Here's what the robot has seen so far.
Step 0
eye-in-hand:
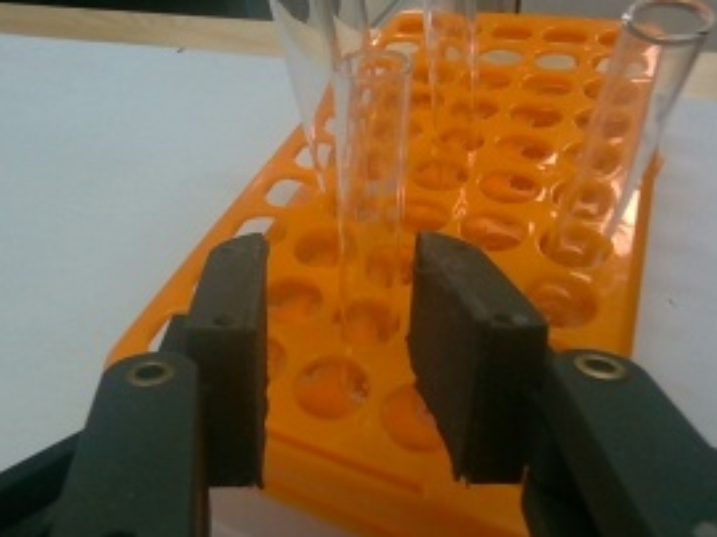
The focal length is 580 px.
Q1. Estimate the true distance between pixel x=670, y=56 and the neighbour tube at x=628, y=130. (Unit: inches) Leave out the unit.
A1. 0.8

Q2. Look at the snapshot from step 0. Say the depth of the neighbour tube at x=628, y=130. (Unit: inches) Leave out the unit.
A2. 5.4

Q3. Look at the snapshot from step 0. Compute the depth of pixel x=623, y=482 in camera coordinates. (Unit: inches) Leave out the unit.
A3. 2.2

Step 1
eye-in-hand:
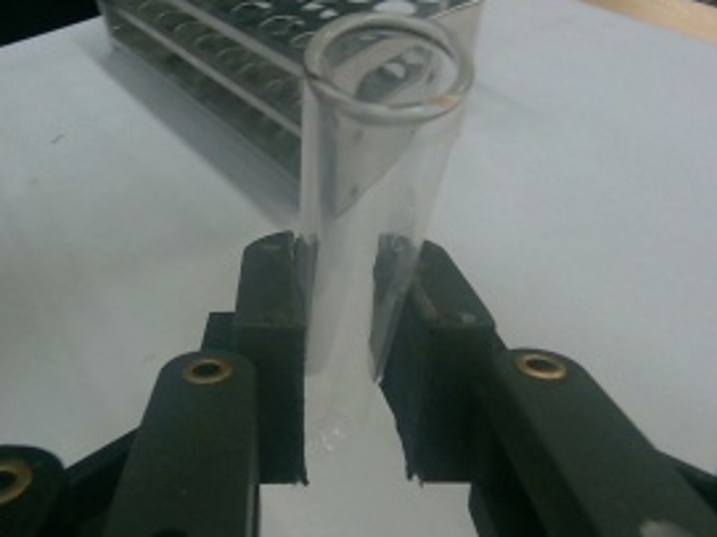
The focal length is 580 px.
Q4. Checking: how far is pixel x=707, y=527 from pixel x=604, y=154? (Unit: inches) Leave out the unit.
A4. 11.4

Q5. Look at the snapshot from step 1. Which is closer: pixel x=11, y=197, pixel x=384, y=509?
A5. pixel x=384, y=509

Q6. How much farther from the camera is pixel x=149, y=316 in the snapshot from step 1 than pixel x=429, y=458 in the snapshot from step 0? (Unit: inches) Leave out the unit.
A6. 4.2

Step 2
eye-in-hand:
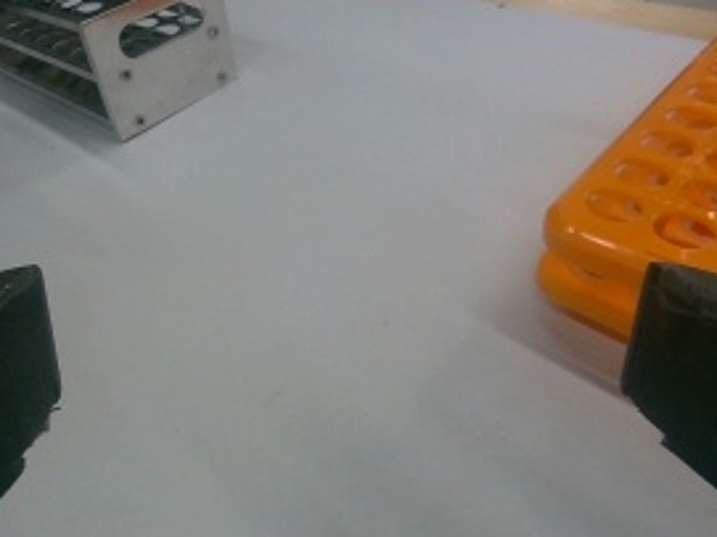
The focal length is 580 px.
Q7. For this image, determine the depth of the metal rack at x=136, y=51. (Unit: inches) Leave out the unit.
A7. 13.4

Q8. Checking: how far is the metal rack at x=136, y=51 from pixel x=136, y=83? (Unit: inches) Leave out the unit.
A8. 0.7

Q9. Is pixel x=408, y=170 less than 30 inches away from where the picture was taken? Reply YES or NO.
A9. YES.

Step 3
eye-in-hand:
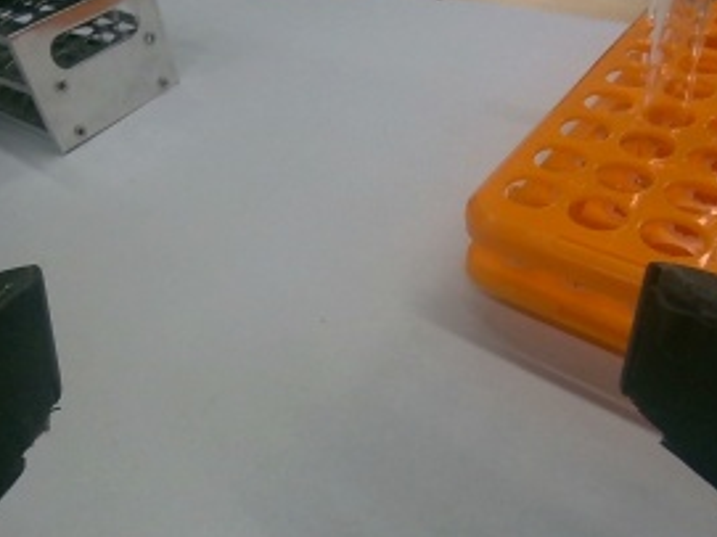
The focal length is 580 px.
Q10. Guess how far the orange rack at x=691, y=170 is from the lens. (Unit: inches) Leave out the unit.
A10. 8.2

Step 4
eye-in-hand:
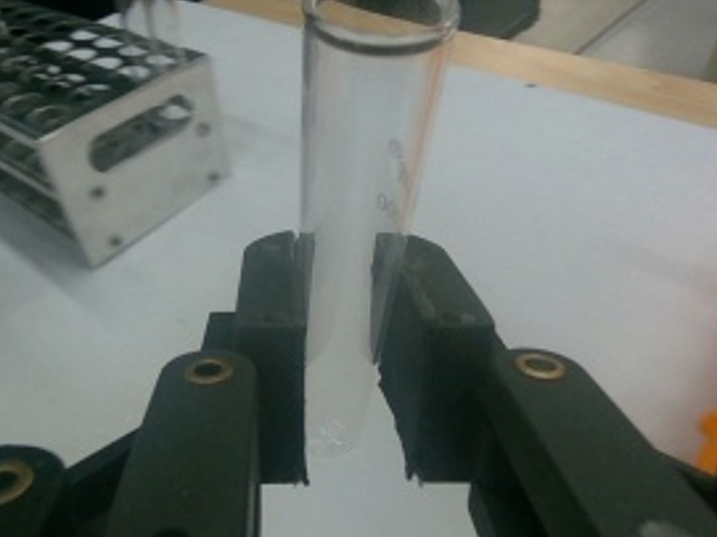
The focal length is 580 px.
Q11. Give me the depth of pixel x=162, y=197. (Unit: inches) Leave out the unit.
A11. 11.9

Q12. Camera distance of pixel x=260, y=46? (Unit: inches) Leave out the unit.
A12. 18.7

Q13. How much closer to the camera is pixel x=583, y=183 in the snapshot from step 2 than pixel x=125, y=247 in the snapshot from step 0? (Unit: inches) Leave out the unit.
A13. 1.5

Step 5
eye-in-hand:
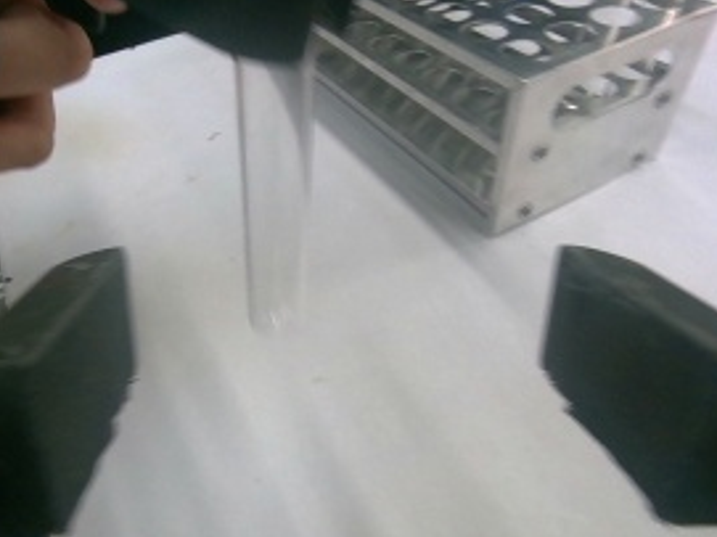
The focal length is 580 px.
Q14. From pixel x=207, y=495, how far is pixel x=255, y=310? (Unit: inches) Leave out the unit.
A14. 3.1

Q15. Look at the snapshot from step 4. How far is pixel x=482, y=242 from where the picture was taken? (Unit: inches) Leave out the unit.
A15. 11.5

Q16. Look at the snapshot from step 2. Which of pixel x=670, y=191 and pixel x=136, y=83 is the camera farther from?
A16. pixel x=136, y=83

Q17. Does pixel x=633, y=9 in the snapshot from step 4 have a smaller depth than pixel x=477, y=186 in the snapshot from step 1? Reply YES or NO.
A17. NO.

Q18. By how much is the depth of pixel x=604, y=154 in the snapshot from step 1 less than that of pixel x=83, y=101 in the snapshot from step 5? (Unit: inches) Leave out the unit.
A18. 2.1

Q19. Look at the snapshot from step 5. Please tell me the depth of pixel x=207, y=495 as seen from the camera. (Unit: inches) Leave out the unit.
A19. 7.2

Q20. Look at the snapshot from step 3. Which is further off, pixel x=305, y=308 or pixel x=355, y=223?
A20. pixel x=355, y=223

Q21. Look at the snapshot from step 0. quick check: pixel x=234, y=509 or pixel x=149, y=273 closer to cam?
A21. pixel x=234, y=509

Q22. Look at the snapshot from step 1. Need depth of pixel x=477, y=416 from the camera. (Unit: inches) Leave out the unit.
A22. 3.2

